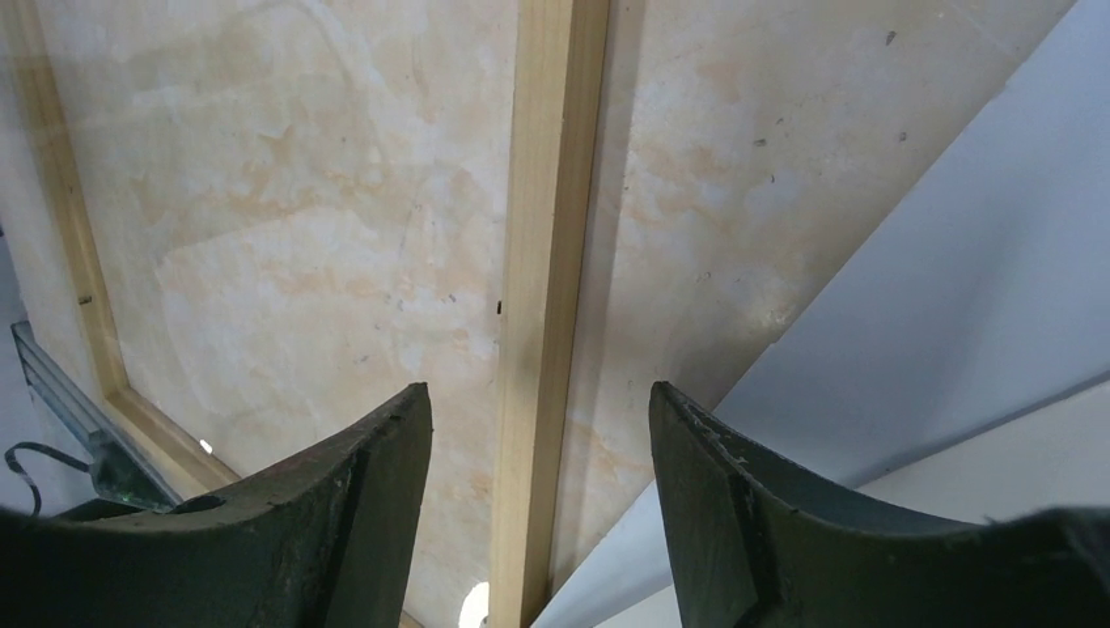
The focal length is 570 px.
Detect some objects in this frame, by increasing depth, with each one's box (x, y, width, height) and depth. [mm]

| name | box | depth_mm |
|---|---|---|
| white board | [601, 383, 509, 245] | 104 |
| white board | [534, 0, 576, 627] | 105 |
| wooden strip | [490, 0, 119, 628] | 127 |
| wooden strip | [0, 0, 238, 498] | 363 |

